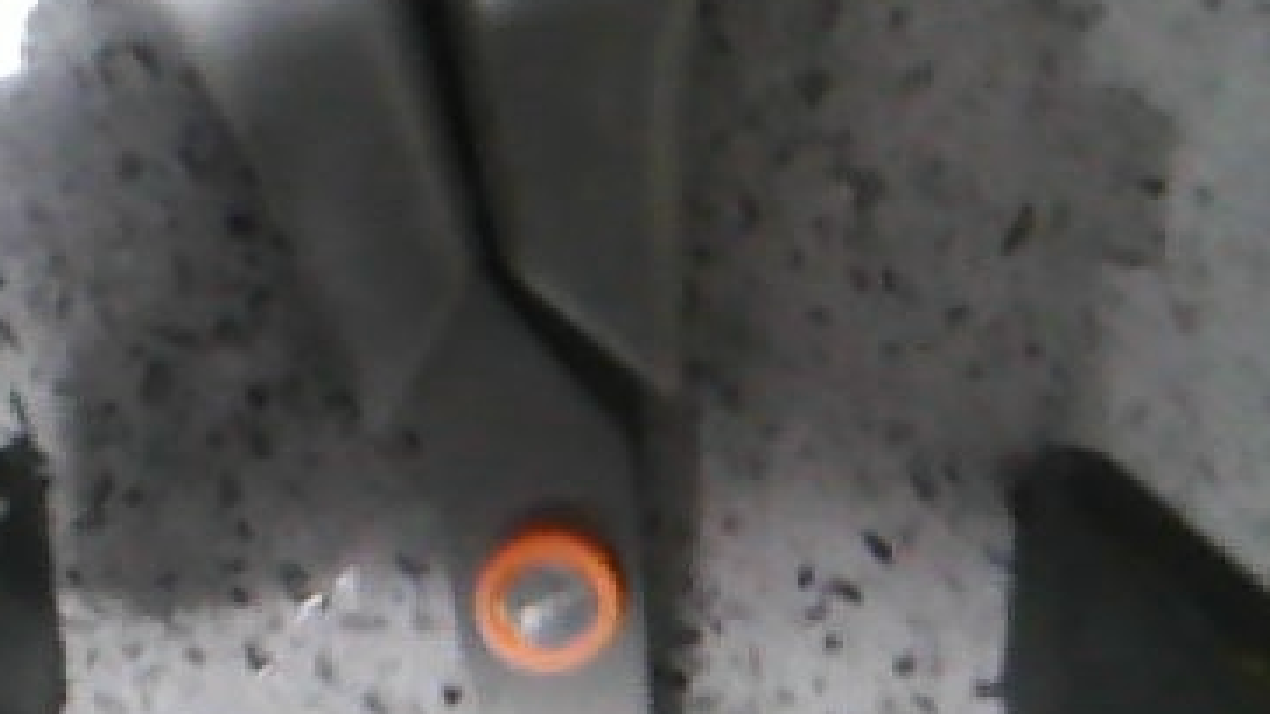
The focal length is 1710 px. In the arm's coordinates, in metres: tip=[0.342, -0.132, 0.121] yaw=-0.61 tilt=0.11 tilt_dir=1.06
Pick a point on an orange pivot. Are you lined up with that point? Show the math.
Orange pivot: at (551, 596)
Where the gripper would land: (564, 536)
Error right in the picture ~ -0.001 m
Error up in the picture ~ -0.006 m
Picture right, in the arm's axes = (cos(yaw), sin(yaw)) = (cos(-0.61), sin(-0.61)) = (0.820, -0.573)
Picture up, in the arm's axes = (-sin(yaw), cos(yaw)) = (0.573, 0.820)
Move = error right * picture right + error up * picture up = -0.001 * (0.820, -0.573) + (-0.006) * (0.573, 0.820) = (-0.004, -0.004) m
New position = tip + move = (0.342, -0.132) + (-0.004, -0.004) = (0.338, -0.136) m
Length of the move = sqrt((-0.004)**2 + (-0.004)**2) = 0.006 m
Lined up (within 0.02 m)? 0.006 < 0.02, so yes
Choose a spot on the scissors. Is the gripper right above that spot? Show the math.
Scissors: at (442, 5)
Where the gripper would land: (564, 536)
Error right in the picture ~ -0.007 m
Error up in the picture ~ 0.038 m
Picture right, in the arm's axes = (cos(yaw), sin(yaw)) = (cos(-0.61), sin(-0.61)) = (0.820, -0.573)
Picture up, in the arm's axes = (-sin(yaw), cos(yaw)) = (0.573, 0.820)
Move = error right * picture right + error up * picture up = -0.007 * (0.820, -0.573) + 0.038 * (0.573, 0.820) = (0.016, 0.035) m
New position = tip + move = (0.342, -0.132) + (0.016, 0.035) = (0.358, -0.097) m
Length of the move = sqrt(0.016**2 + 0.035**2) = 0.038 m
Lined up (within 0.02 m)? 0.038 >= 0.02, so no
